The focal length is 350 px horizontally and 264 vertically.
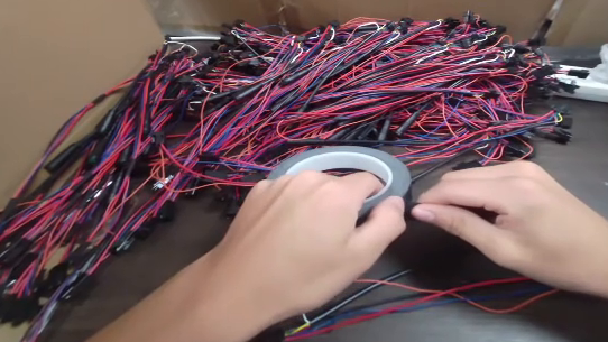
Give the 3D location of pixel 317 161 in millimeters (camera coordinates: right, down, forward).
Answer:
(12, -12, 309)

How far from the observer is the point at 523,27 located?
396mm

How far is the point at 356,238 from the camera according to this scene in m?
0.205

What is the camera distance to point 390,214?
0.709 feet

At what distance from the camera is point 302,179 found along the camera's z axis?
21.1 centimetres

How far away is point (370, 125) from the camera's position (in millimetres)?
345

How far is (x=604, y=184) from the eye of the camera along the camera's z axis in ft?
1.001

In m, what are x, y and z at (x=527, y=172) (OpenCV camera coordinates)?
(0.123, 0.001, 0.197)

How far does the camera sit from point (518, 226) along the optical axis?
19.6 centimetres

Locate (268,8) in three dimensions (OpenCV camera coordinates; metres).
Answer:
(-0.055, -0.301, 0.443)

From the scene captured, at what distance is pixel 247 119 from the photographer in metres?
0.345

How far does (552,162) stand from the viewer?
0.327m
